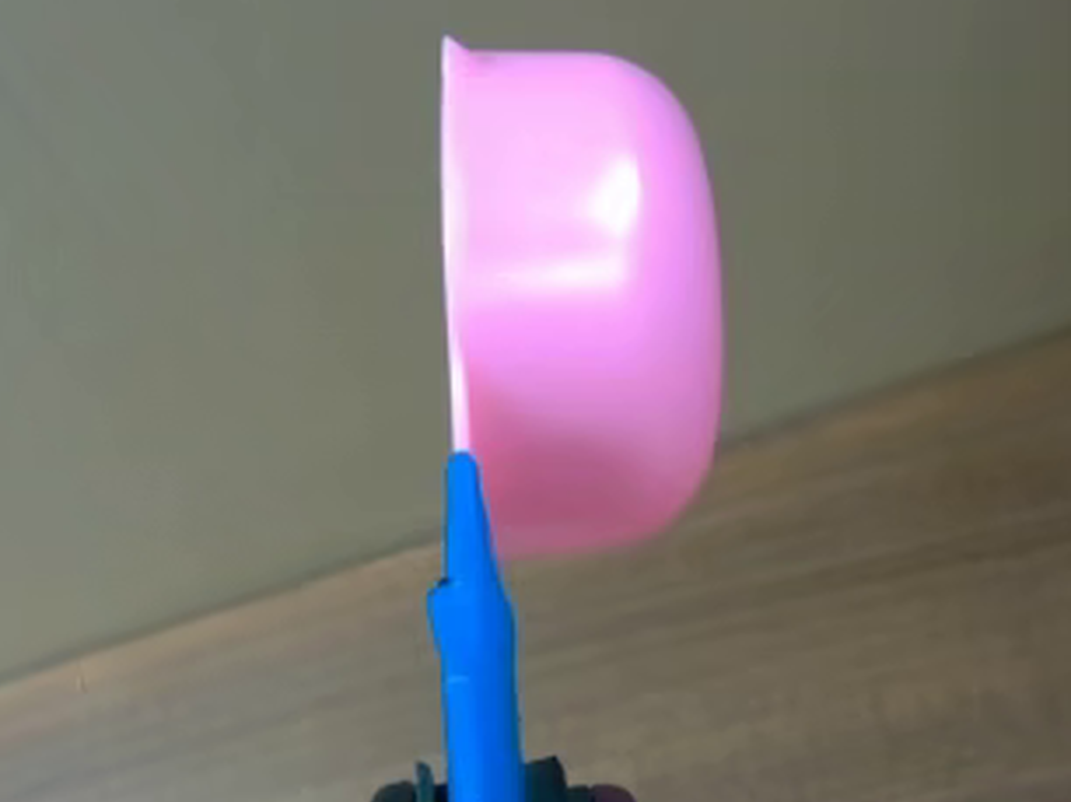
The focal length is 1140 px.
<question>Before the grasp: does the pink scoop fit within a 1.5 centimeters grip aperture?
(a) Yes
(b) No</question>
<answer>(b)</answer>
<question>Give me the longest visible dimension of the pink scoop.
(a) 6.1 centimeters
(b) 1.3 centimeters
(c) 0.6 centimeters
(d) 2.8 centimeters</question>
<answer>(a)</answer>
